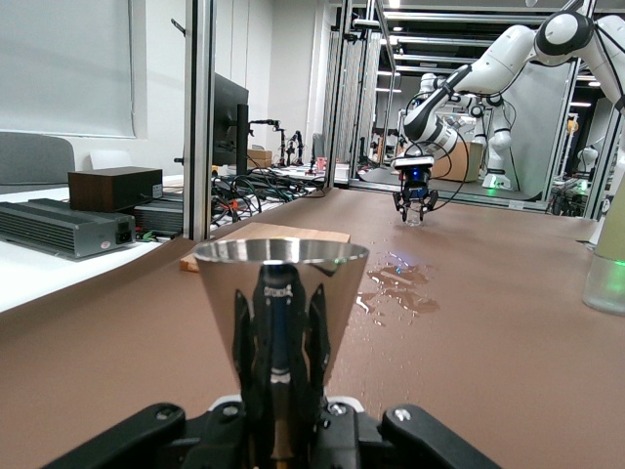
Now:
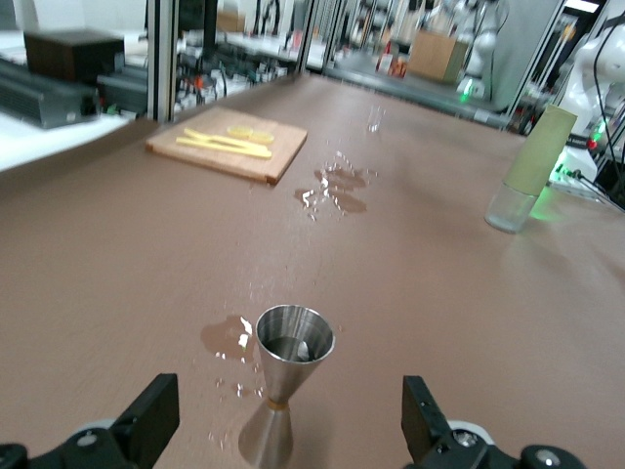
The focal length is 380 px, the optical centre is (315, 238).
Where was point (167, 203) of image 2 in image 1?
[204, 323]
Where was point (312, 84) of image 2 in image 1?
[343, 195]
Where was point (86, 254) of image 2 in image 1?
[100, 398]
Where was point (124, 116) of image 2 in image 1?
[160, 241]
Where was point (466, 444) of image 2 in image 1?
on the gripper
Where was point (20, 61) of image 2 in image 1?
[65, 201]
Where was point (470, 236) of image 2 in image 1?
[577, 326]
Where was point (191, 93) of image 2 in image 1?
[227, 214]
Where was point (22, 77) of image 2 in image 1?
[63, 213]
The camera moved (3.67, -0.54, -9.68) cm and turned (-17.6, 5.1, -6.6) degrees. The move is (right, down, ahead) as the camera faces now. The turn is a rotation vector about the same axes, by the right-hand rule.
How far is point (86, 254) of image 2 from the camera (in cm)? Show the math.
In image 1: (100, 398)
Lens distortion: small
Corrected for the turn = (100, 398) rotated by (17.6, -5.1, 6.6) degrees = (59, 251)
Parallax in x = 59 - 86 = -27 px
Pixels from centre = 59 - 315 = -256 px
Depth = (focal length * move right - pixels from centre * move ahead) / parallax = (380 * 3.67 - (-256) * (-9.68)) / (-27) = (1394.6 - 2478.08) / (-27) = -1083.48 / (-27) = 40.1 cm
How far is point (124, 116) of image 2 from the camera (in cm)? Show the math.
In image 1: (160, 241)
Lens distortion: small
Corrected for the turn = (160, 241) rotated by (17.6, -5.1, 6.6) degrees = (117, 96)
Parallax in y = 96 - 116 = -20 px
Pixels from centre = 96 - 238 = -142 px
Depth = (focal length * move down - pixels from centre * move ahead) / parallax = (380 * (-0.54) - (-142) * (-9.68)) / (-20) = (-205.2 - 1374.56) / (-20) = -1579.76 / (-20) = 79.0 cm
